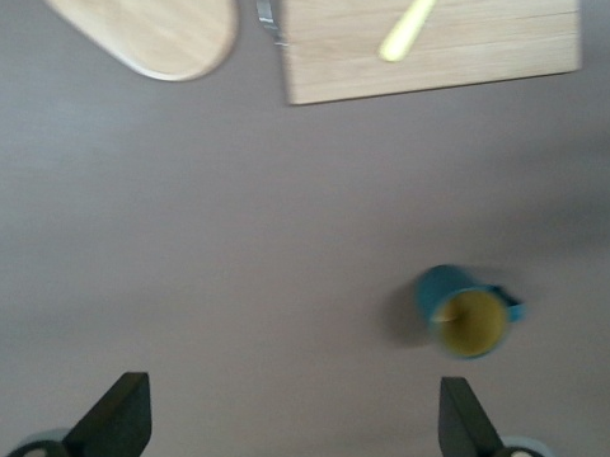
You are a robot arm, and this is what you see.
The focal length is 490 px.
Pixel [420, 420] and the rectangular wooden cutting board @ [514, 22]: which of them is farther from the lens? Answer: Pixel [420, 420] lies farther out.
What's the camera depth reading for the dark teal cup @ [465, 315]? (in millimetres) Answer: That's 573 mm.
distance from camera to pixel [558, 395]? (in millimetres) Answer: 640 mm or so.
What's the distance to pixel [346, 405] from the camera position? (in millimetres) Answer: Its depth is about 635 mm.
